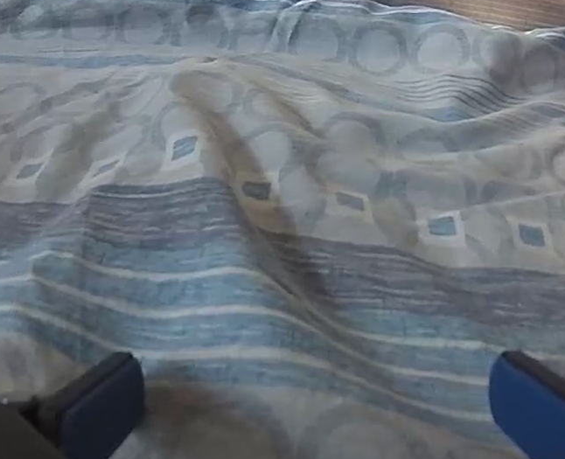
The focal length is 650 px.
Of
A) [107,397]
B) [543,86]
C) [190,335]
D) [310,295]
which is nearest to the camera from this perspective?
[107,397]

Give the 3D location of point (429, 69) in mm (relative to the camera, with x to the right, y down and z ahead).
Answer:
(76, -84, 327)

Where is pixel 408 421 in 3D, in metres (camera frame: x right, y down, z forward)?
(0.030, 0.047, 0.152)

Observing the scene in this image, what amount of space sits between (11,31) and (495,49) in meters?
0.28

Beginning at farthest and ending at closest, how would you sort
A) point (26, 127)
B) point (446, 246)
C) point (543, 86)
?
point (543, 86), point (26, 127), point (446, 246)

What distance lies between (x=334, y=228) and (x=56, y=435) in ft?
0.43

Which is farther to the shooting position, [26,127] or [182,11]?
[182,11]

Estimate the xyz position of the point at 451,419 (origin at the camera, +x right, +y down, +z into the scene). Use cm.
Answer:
(4.3, 4.9, 15.7)

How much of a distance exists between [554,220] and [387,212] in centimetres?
6.6

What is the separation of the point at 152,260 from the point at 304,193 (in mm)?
62

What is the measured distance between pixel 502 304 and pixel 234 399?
0.09 meters

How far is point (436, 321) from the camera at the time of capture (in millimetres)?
185

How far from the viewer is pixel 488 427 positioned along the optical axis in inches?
6.13

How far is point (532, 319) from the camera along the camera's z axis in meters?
0.19

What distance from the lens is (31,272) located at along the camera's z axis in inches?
7.04

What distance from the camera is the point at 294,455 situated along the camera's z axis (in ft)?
0.47

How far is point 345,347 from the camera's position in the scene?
171mm

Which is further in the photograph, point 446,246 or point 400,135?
point 400,135

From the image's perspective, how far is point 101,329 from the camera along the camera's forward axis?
0.17 m

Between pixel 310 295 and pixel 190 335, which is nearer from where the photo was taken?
pixel 190 335

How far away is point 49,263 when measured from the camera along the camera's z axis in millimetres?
182

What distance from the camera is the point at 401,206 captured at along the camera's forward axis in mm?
230

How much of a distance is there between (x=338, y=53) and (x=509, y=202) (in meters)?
0.14
